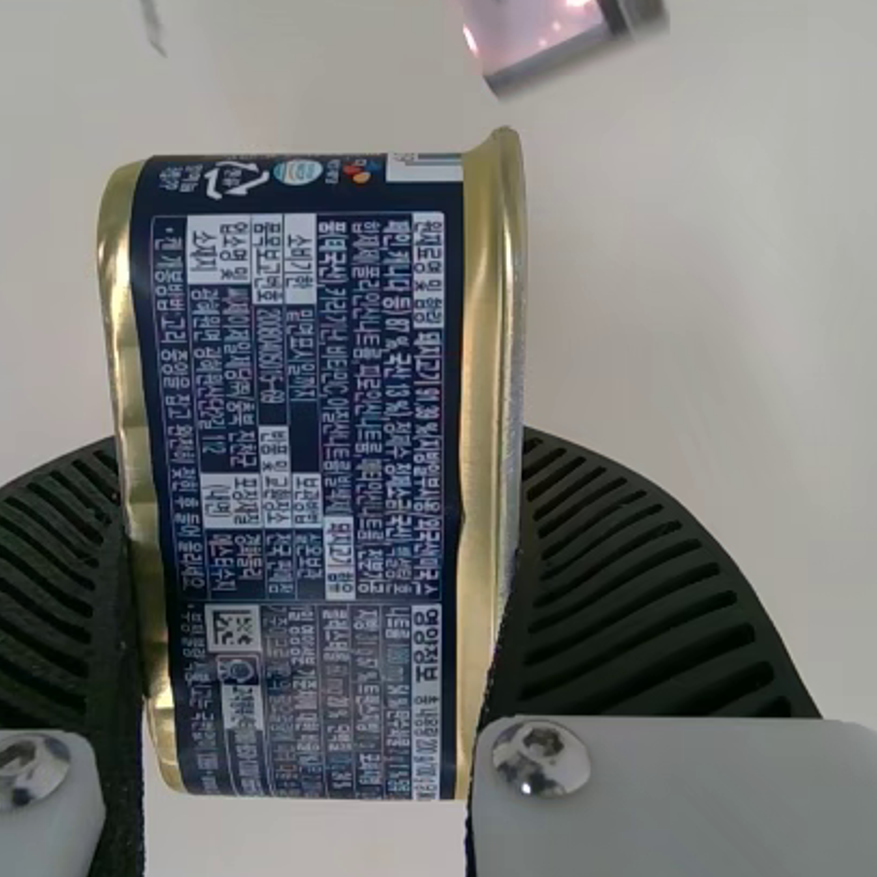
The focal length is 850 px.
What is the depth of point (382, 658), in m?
0.103
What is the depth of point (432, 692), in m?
0.104
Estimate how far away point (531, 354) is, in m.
0.237
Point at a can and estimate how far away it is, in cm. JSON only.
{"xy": [315, 313], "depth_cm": 9.2}
